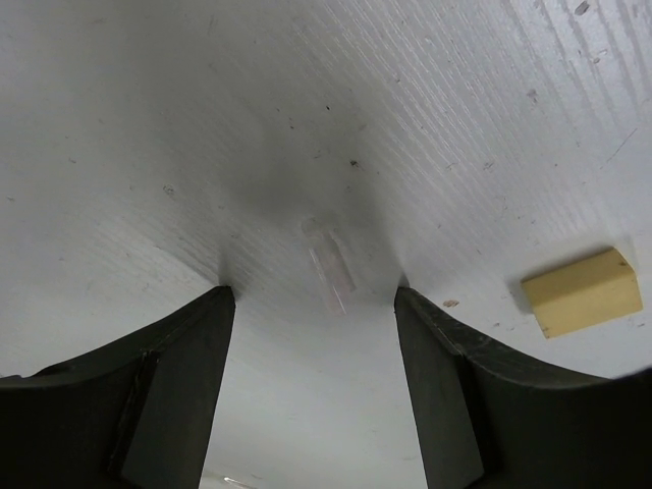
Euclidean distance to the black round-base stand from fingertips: Not in view.
